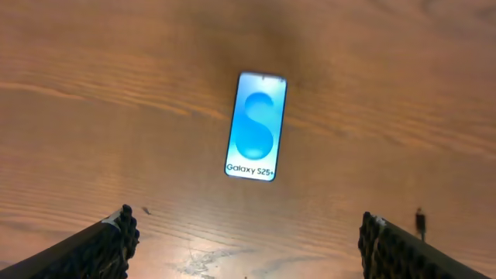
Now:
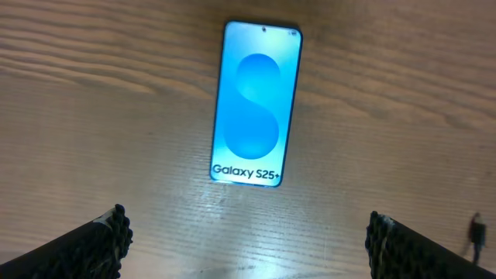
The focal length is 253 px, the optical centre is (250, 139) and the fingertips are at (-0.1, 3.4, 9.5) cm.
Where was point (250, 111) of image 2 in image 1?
[254, 127]
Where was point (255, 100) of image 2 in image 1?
[257, 120]
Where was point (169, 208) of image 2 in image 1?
[192, 197]
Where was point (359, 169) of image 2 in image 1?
[329, 171]
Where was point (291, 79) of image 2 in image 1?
[280, 108]
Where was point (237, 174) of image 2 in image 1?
[244, 171]
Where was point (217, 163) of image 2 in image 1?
[230, 162]
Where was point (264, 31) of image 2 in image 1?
[263, 79]
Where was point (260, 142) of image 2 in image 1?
[260, 148]
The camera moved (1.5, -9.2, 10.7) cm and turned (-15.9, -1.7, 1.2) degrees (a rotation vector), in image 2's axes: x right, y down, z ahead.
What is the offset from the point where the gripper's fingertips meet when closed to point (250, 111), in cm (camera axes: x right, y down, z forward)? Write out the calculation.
In image 1: (254, 127)
Lens distortion: small
With the camera's turn undone = (254, 127) rotated by (15.9, 1.7, -1.2) degrees = (261, 54)
Parallax in y = 54 - 111 = -57 px
Pixels from centre = 54 - 139 = -85 px
Depth = (focal length * move down - pixels from centre * move ahead) / parallax = (253 * (-9.2) - (-85) * 10.7) / (-57) = (-2327.6 - (-909.5)) / (-57) = -1418.1 / (-57) = 24.9 cm
Right of the camera = (x - centre x) * depth / focal length = (250 - 250) * 24.9 / 253 = 0.0 cm
Down from the camera = (y - centre y) * depth / focal length = (111 - 139) * 24.9 / 253 = -2.8 cm
From the fingertips = (right, down, depth) - fingertips = (0.0, -2.8, 24.9) - (-0.1, 3.4, 9.5) = (0.1, -6.2, 15.4) cm
Is that point where the fingertips would close? no
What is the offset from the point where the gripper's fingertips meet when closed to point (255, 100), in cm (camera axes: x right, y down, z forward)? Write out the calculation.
In image 1: (257, 120)
Lens distortion: small
With the camera's turn undone = (257, 120) rotated by (15.9, 1.7, -1.2) degrees = (264, 46)
Parallax in y = 46 - 100 = -54 px
Pixels from centre = 46 - 139 = -93 px
Depth = (focal length * move down - pixels from centre * move ahead) / parallax = (253 * (-9.2) - (-93) * 10.7) / (-54) = (-2327.6 - (-995.1)) / (-54) = -1332.5 / (-54) = 24.7 cm
Right of the camera = (x - centre x) * depth / focal length = (255 - 250) * 24.7 / 253 = 0.5 cm
Down from the camera = (y - centre y) * depth / focal length = (100 - 139) * 24.7 / 253 = -3.8 cm
From the fingertips = (right, down, depth) - fingertips = (0.5, -3.8, 24.7) - (-0.1, 3.4, 9.5) = (0.6, -7.2, 15.2) cm
Is that point where the fingertips would close? no
